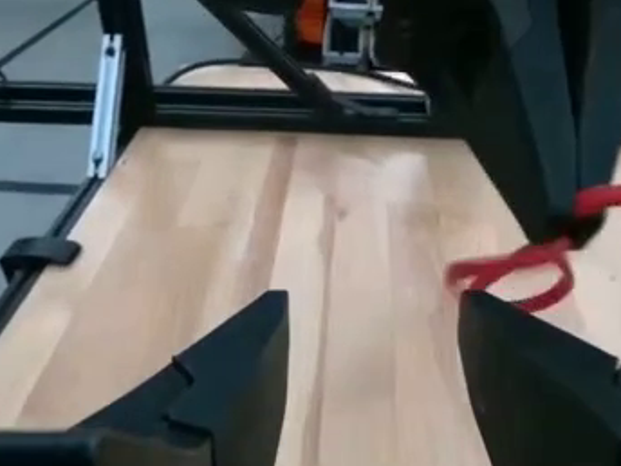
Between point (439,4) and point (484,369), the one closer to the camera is point (484,369).
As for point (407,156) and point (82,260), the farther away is point (407,156).
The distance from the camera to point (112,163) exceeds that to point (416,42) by 43.7cm.
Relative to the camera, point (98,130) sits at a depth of 58.2cm.
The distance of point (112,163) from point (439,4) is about 50.3cm.
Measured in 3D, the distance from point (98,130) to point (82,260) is 16.7cm.
